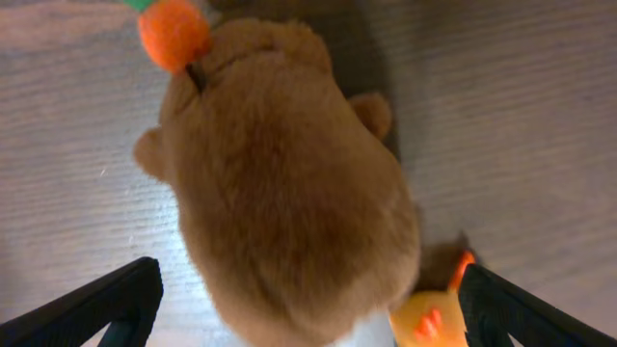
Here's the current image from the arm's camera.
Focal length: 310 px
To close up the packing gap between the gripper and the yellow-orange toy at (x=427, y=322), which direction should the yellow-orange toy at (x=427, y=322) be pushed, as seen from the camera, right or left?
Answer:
Left
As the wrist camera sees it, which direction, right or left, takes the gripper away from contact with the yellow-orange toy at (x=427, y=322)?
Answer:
Left
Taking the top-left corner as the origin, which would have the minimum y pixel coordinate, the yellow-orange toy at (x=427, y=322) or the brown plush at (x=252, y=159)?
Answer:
The brown plush
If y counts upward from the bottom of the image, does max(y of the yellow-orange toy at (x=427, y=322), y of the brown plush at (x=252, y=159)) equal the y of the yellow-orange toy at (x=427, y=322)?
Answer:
No
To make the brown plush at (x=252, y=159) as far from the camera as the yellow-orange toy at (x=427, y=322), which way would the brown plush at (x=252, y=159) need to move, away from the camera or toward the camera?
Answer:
Away from the camera
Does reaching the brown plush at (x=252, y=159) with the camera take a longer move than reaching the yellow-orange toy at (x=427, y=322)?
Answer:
No
